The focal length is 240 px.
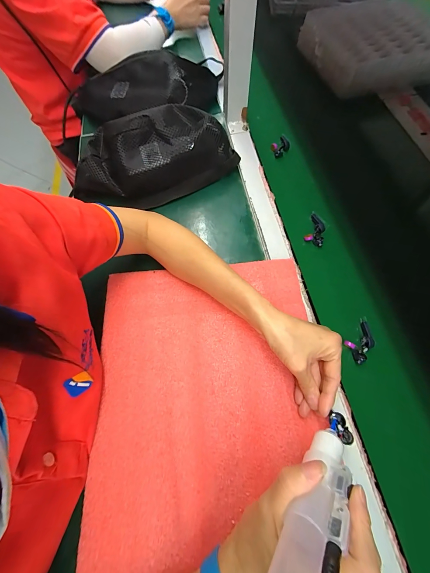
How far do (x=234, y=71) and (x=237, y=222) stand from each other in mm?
277

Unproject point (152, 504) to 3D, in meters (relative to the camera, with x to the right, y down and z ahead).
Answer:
(-0.062, 0.218, 0.243)

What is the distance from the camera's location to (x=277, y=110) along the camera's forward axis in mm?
544

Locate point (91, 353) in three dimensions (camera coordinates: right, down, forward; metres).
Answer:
(-0.137, 0.075, 0.268)

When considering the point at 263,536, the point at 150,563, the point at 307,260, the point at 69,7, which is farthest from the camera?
the point at 69,7

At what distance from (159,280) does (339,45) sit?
0.682 metres

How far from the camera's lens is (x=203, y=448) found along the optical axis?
10.26 inches

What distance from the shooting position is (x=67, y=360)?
0.222m

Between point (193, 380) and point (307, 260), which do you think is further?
point (307, 260)

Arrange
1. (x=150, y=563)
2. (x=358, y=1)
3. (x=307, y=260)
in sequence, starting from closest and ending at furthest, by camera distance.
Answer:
(x=150, y=563)
(x=307, y=260)
(x=358, y=1)

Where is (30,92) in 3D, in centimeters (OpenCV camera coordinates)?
(-49.2, -51.8, 64.8)

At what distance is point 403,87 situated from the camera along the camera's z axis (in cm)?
53.6

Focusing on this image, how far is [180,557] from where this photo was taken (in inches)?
8.86

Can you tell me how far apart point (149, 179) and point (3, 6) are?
0.536 metres

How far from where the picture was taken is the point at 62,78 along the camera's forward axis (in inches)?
24.55

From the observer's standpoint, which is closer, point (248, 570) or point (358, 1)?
point (248, 570)

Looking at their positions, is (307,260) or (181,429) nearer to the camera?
(181,429)

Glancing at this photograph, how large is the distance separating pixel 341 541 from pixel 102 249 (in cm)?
30.5

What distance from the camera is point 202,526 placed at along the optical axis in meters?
0.235

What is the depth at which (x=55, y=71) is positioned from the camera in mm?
615

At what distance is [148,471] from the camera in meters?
0.254

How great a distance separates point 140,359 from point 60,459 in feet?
0.380

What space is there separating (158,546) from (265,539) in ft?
0.424
